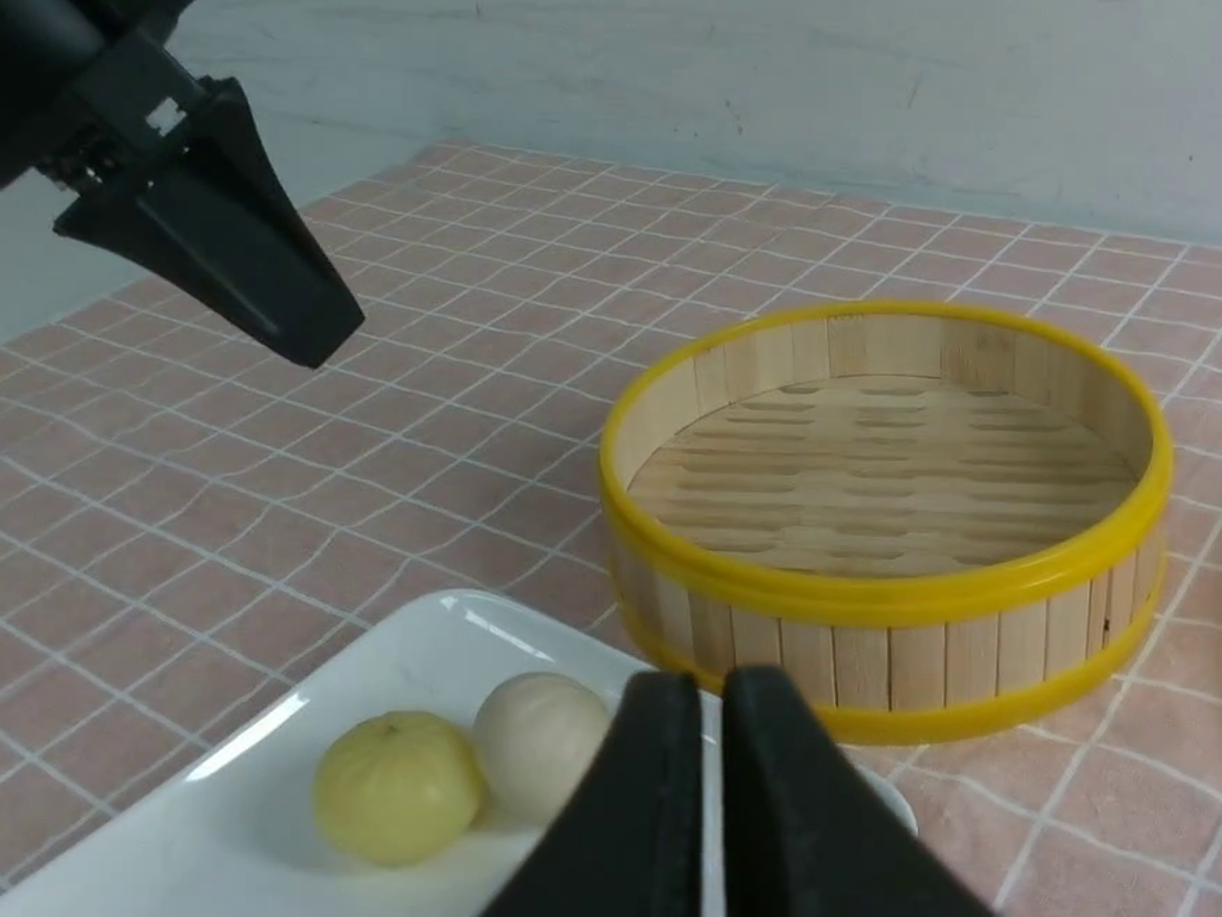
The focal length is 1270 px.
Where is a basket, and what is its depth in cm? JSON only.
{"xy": [890, 459], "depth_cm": 55.5}
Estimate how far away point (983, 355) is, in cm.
58.5
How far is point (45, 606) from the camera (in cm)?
57.3
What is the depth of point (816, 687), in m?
0.440
